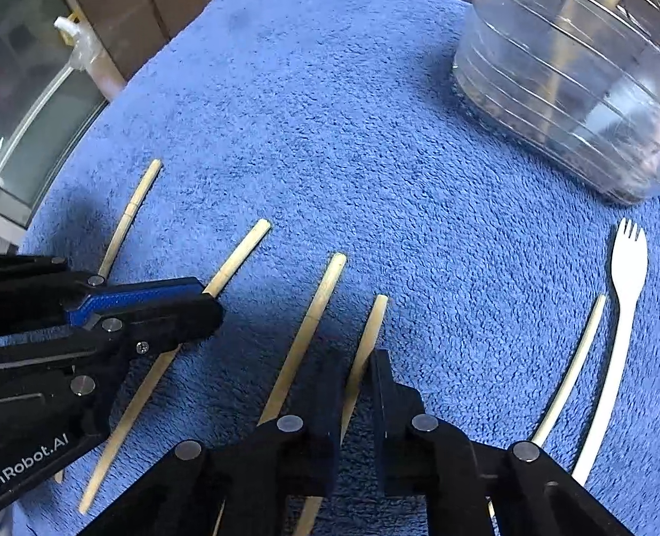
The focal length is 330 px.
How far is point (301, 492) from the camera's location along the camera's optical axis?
0.202 ft

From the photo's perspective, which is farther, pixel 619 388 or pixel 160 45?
pixel 160 45

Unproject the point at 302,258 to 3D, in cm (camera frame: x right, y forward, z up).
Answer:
(-1.1, 13.0, 0.4)

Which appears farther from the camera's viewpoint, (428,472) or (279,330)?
(279,330)

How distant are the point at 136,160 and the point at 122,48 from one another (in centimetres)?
56.7

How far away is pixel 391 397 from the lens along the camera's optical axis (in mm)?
85

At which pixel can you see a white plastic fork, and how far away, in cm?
(625,316), 10.8 cm

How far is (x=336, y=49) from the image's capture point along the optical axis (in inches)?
6.41

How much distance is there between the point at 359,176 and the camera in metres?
0.139

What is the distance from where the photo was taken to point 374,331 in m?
0.120

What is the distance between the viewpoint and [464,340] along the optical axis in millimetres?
118

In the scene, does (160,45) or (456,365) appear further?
(160,45)

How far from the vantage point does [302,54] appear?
16.3 cm

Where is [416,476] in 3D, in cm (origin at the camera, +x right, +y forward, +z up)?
(1.8, 6.0, -4.6)

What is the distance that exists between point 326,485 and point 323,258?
0.281 feet

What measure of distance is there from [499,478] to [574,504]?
0.020m

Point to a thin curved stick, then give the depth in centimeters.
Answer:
[577, 365], 10.8 centimeters

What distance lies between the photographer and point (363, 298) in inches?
4.90

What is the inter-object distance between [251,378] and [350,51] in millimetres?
178
